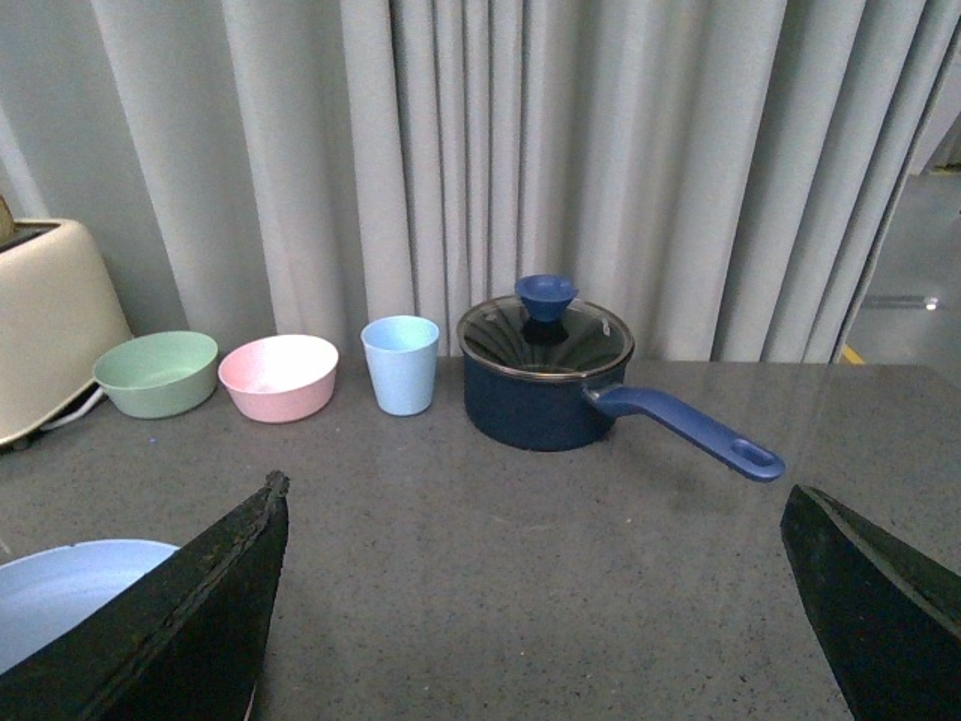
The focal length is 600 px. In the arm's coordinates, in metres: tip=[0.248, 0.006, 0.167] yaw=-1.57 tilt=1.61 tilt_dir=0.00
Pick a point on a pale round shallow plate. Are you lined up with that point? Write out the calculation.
Pale round shallow plate: at (51, 589)
Going straight down, the gripper lands: below the picture
Error right in the picture ≈ -0.292 m
Error up in the picture ≈ 0.194 m
Picture right, in the arm's axes = (cos(yaw), sin(yaw)) = (cos(-1.57), sin(-1.57)) = (0.001, -1.000)
Picture up, in the arm's axes = (-sin(yaw), cos(yaw)) = (1.000, 0.001)
Move = error right * picture right + error up * picture up = -0.292 * (0.001, -1.000) + 0.194 * (1.000, 0.001) = (0.194, 0.292) m
Goal = tip + move = (0.248, 0.006) + (0.194, 0.292) = (0.442, 0.298) m
Length of the move = sqrt(0.194^2 + 0.292^2) = 0.351 m
Lined up (within 0.02 m)? 0.351 >= 0.02, so no
